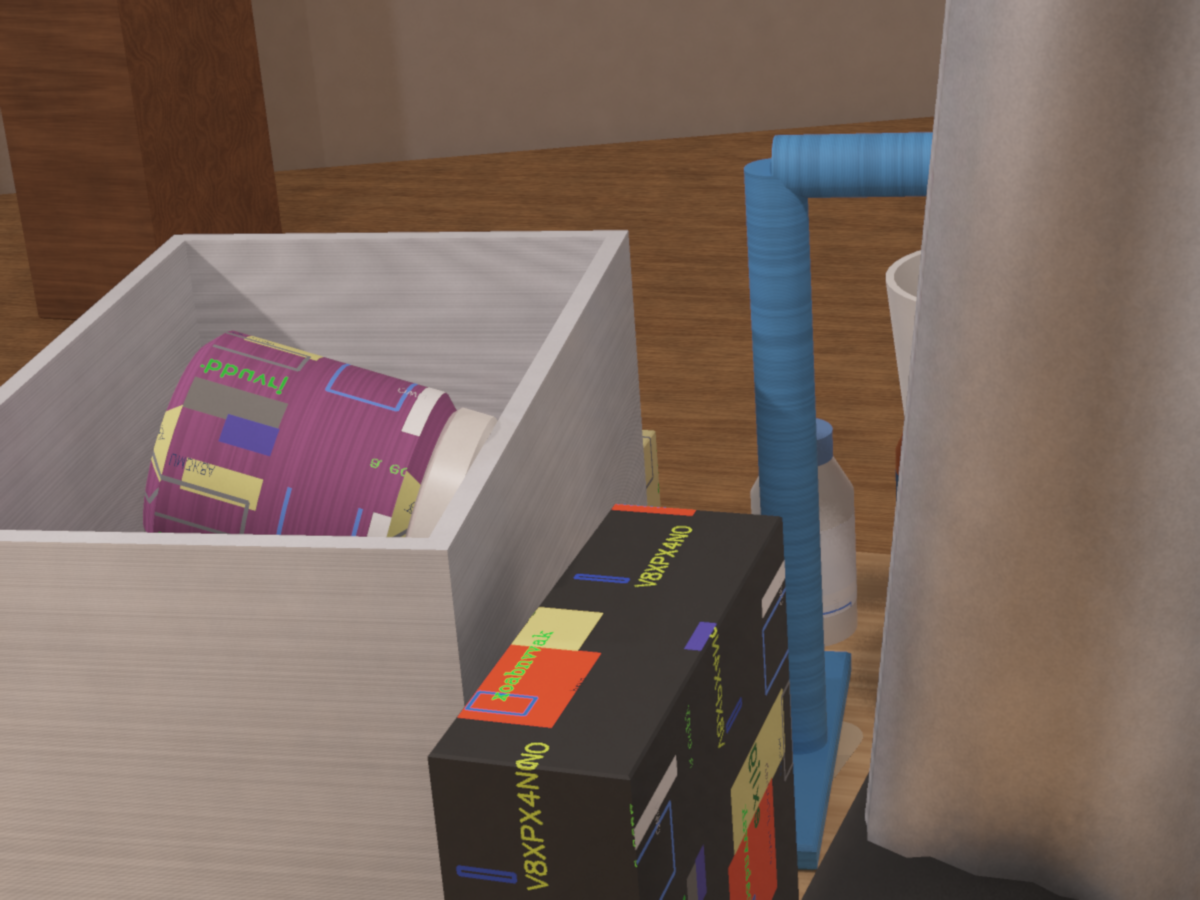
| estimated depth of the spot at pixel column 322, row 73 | 414 centimetres |
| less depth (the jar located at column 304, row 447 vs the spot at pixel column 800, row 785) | the jar located at column 304, row 447 |
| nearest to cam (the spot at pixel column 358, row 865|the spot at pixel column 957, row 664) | the spot at pixel column 957, row 664 |
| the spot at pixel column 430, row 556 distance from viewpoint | 66 centimetres |
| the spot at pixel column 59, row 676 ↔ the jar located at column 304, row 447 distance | 10 centimetres |
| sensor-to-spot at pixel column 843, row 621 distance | 104 centimetres |
